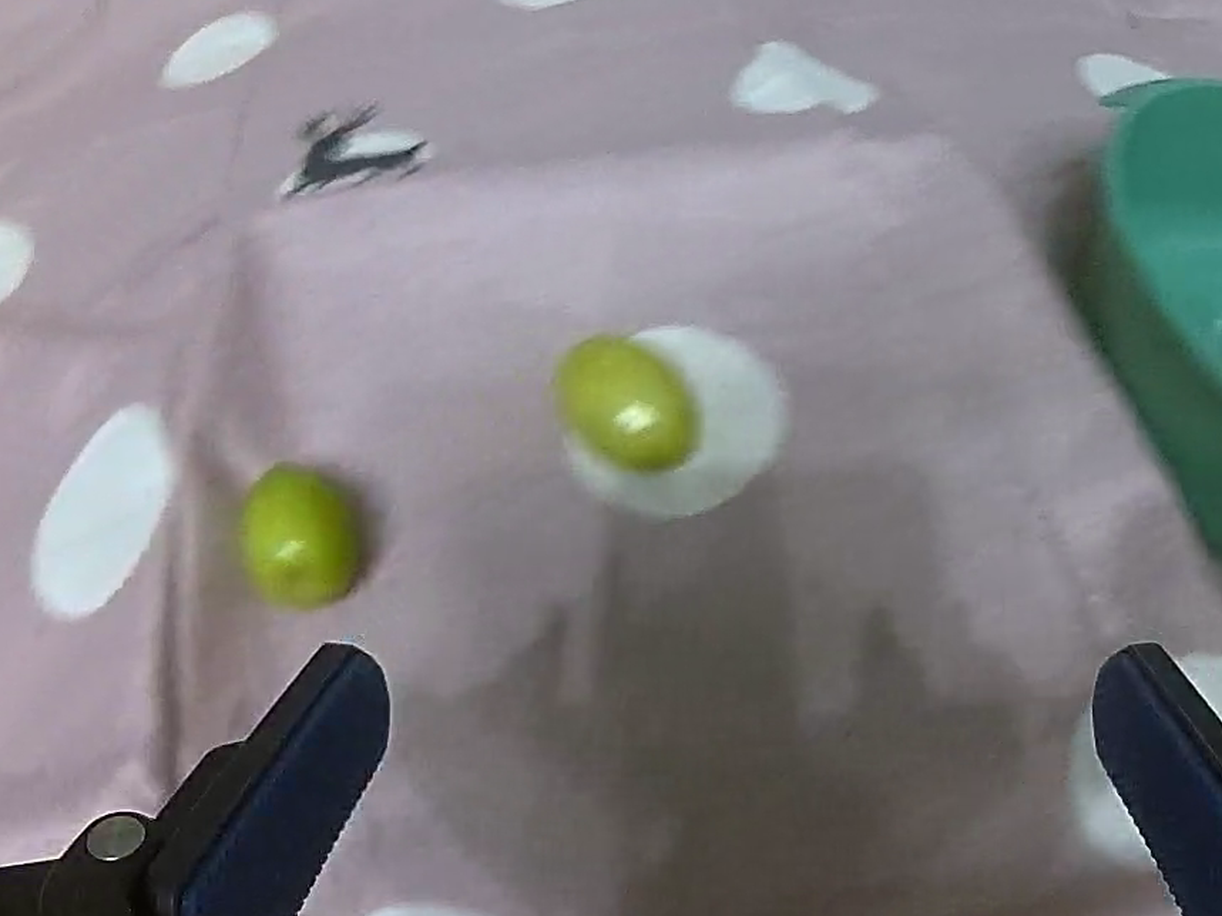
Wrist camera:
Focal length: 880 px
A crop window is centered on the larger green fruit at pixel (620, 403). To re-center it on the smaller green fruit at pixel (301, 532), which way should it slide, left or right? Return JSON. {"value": "left"}
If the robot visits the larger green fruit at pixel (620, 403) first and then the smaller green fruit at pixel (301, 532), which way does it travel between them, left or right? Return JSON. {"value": "left"}
